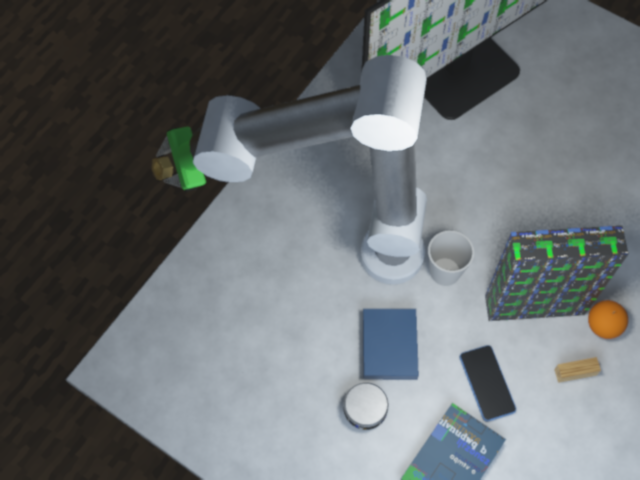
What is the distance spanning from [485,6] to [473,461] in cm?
90.1

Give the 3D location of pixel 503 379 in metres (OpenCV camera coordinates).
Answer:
(0.353, 0.268, 1.807)

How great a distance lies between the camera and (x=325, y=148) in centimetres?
203.2

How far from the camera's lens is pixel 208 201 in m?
2.98

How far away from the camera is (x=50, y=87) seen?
3.17 metres

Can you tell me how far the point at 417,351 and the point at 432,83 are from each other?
0.63 meters

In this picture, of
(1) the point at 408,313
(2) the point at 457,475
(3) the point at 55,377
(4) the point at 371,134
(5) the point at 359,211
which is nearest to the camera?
(4) the point at 371,134

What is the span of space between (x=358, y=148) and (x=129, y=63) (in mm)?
1439

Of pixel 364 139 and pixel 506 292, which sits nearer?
pixel 364 139

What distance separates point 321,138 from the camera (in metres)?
1.45

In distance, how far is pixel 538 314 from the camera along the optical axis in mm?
1845

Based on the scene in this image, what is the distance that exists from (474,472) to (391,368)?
9.61 inches

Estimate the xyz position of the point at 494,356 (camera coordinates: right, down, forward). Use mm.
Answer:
(339, 226, 1826)

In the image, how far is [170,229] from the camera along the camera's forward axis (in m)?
2.94

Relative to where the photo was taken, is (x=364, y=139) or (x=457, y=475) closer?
(x=364, y=139)

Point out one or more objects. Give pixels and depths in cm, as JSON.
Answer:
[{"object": "block", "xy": [577, 369], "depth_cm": 178.7}, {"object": "box", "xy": [390, 344], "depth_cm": 181.7}]

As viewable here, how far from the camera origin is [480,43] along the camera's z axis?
6.679 ft

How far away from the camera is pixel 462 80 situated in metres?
2.09
